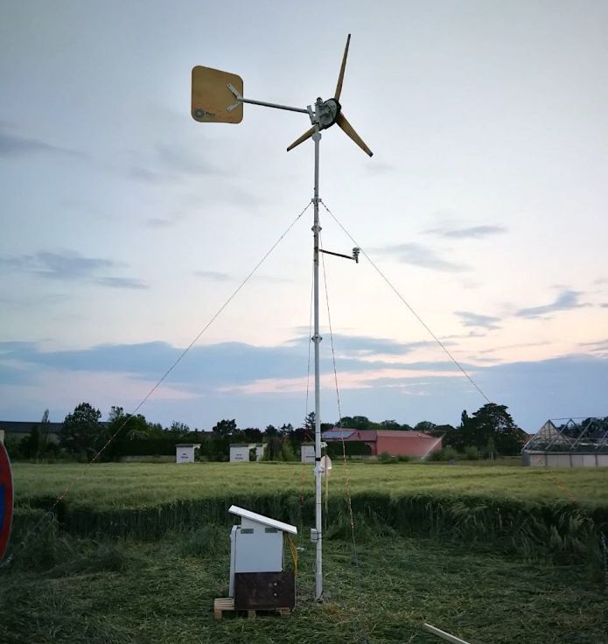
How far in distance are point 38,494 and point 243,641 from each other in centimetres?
854

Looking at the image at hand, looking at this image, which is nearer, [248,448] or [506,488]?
[506,488]

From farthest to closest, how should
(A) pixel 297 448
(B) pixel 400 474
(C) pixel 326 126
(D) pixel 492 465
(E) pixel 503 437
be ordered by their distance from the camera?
(A) pixel 297 448, (E) pixel 503 437, (D) pixel 492 465, (B) pixel 400 474, (C) pixel 326 126

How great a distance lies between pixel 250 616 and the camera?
307 inches

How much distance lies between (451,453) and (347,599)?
2275 cm

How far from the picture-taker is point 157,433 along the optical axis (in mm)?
42562

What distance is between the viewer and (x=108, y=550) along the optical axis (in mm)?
10617

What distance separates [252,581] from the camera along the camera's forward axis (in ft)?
25.8

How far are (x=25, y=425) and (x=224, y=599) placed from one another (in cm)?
6296

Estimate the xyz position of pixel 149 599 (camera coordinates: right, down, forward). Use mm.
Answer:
(-2117, 3797, 8453)

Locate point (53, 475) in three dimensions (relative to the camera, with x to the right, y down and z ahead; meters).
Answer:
(-7.50, 4.60, 18.53)

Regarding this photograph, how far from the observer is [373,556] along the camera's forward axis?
11.1 meters

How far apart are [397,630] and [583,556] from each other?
15.7ft

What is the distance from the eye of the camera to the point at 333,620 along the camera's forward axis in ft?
25.2

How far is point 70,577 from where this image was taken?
988 cm

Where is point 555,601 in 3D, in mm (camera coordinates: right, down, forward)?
(3441, 3817, 8445)

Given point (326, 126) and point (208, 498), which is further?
point (208, 498)

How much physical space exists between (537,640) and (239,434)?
37793mm

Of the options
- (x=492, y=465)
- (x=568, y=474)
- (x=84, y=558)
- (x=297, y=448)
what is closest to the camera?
(x=84, y=558)

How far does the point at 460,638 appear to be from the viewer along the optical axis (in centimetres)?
715

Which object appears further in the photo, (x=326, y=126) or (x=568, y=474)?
(x=568, y=474)

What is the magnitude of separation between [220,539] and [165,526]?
1.53 metres

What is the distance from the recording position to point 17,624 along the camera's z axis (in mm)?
7059
